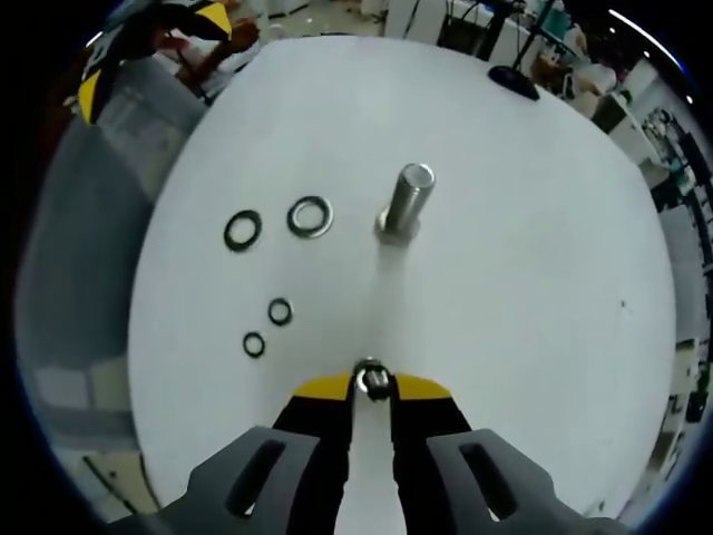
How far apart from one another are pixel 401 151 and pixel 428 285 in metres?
0.12

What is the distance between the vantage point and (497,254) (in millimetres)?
174

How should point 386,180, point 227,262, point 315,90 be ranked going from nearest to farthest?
point 227,262
point 386,180
point 315,90

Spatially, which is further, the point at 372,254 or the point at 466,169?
the point at 466,169

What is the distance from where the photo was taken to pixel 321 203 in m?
0.18

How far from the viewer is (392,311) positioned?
0.16 meters

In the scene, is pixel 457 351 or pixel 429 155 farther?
pixel 429 155

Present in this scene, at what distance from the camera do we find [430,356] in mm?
152

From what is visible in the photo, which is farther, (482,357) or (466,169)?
(466,169)

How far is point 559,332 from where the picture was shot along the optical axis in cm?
16.0

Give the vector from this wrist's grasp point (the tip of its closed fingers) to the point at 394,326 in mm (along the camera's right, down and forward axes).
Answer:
(17, -25, 31)

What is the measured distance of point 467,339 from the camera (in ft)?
0.51

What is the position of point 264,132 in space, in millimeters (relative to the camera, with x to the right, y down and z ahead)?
(-103, -144, 197)

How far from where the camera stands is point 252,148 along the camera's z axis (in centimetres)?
19.1

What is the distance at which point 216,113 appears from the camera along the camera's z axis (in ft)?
0.68

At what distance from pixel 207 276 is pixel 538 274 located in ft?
0.93

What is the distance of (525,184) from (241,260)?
281 mm

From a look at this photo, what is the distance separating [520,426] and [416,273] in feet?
0.55

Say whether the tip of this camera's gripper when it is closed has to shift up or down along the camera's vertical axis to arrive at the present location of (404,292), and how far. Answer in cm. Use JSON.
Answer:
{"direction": "up", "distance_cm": 4.7}

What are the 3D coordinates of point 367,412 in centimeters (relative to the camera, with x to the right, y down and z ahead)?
(0.2, 9.6, 14.0)

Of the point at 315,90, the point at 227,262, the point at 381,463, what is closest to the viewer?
the point at 381,463

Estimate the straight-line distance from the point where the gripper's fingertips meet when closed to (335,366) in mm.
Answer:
32

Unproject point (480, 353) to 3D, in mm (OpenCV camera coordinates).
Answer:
(87, 61, 154)

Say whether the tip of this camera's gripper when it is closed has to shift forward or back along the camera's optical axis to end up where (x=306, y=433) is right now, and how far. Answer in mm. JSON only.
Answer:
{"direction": "back", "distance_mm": 66}

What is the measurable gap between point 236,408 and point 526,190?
33.0 cm

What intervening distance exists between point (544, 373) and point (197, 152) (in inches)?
16.31

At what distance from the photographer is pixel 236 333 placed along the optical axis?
0.488ft
